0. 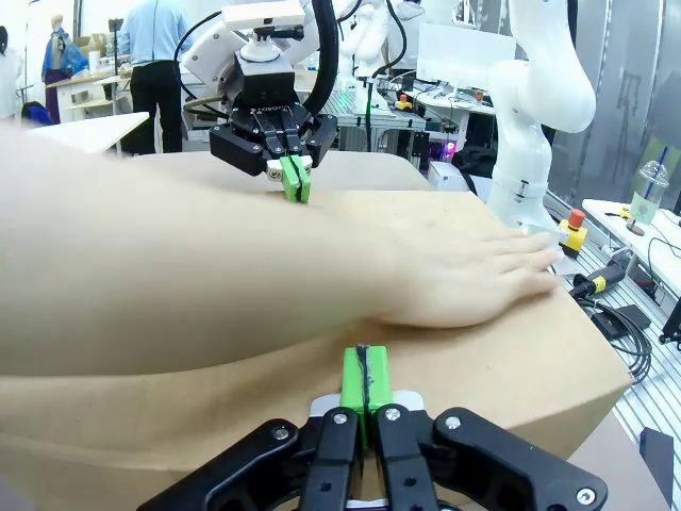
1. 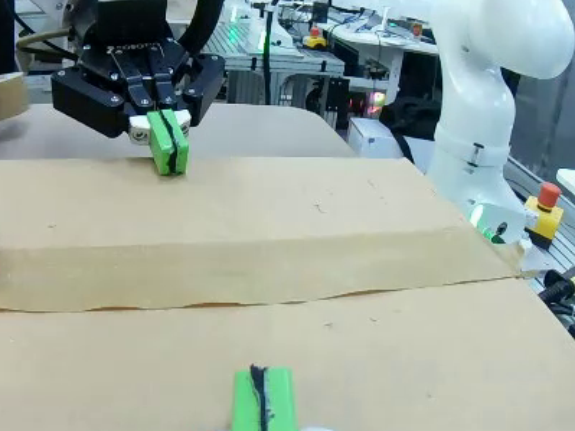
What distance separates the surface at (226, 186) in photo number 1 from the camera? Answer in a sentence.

It's about 0.340m away.

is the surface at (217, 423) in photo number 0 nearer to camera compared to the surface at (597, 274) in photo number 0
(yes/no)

Yes

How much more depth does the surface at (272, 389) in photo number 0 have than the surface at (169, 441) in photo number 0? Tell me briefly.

Something like 0.029m.

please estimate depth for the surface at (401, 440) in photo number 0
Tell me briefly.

0.098m.

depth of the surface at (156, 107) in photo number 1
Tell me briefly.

Roughly 0.361m from the viewpoint.

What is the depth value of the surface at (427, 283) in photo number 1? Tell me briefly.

Roughly 0.250m.

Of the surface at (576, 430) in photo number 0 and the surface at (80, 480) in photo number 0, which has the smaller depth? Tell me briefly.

the surface at (80, 480) in photo number 0

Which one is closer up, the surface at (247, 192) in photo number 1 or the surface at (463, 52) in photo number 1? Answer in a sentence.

That would be the surface at (247, 192) in photo number 1.

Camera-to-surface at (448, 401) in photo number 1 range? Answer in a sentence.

The camera is 0.184m from the surface at (448, 401) in photo number 1.

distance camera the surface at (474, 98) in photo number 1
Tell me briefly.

Maybe 0.672m.

